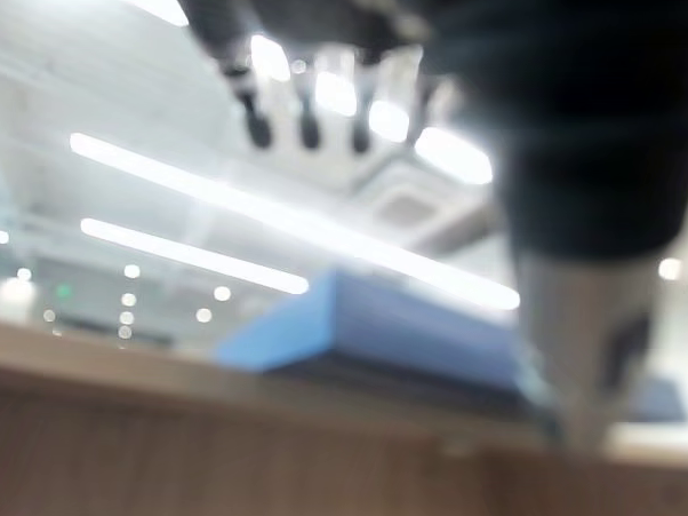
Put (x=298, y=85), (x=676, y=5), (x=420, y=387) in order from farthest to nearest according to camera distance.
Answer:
(x=420, y=387), (x=298, y=85), (x=676, y=5)

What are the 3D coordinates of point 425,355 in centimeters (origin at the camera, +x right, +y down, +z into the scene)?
(4.1, 4.9, 17.4)

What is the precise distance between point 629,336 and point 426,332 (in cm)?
8.6

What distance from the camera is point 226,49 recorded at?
8.8 cm

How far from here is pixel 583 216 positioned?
0.276 feet

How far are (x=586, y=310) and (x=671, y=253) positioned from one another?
2.5cm

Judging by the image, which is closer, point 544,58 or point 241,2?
point 544,58

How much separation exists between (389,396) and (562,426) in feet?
0.274

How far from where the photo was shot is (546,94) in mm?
61

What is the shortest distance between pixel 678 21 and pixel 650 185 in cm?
4.4

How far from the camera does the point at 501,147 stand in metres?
0.070

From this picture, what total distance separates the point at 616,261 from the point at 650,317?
0.102ft

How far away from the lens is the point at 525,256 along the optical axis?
105mm

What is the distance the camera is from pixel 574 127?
6.6 centimetres

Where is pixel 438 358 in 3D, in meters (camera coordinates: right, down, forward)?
(0.048, 0.051, 0.178)

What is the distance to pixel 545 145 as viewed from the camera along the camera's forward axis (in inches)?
2.73

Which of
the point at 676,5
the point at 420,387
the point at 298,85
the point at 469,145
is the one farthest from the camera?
the point at 420,387

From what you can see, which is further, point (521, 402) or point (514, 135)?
point (521, 402)

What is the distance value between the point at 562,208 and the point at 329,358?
0.109m

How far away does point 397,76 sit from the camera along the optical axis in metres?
0.122

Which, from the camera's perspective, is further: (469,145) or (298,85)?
(298,85)

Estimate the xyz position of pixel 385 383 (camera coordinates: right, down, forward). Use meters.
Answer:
(0.022, 0.066, 0.183)

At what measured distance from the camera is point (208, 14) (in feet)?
0.265
